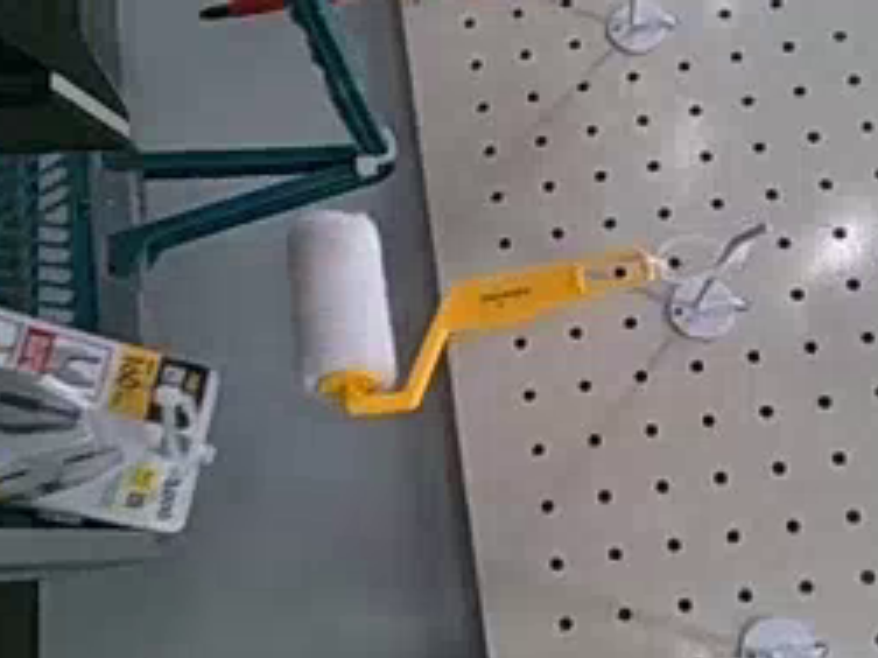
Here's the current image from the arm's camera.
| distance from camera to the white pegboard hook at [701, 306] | 391 mm |
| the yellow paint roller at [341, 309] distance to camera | 316 mm |
